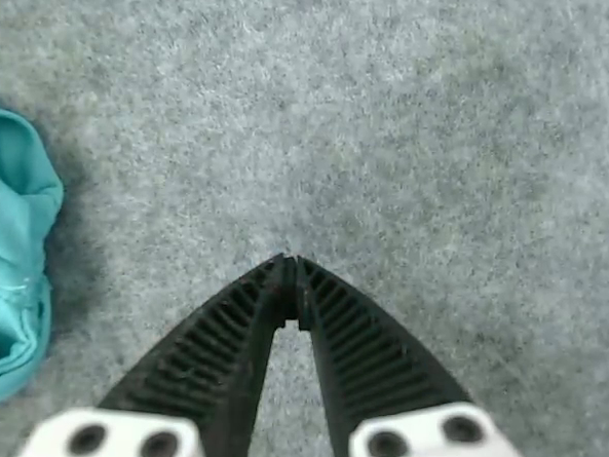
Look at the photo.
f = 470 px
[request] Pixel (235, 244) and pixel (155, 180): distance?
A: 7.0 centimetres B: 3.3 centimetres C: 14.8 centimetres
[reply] B
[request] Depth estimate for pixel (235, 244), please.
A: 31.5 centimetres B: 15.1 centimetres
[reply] B
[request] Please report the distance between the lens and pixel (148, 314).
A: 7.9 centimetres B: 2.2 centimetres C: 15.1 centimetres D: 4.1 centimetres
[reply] C
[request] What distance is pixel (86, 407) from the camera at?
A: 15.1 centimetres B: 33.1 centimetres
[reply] A
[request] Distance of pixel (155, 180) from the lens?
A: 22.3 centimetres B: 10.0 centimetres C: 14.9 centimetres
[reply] C
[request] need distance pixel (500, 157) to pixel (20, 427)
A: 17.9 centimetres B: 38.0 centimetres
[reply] A
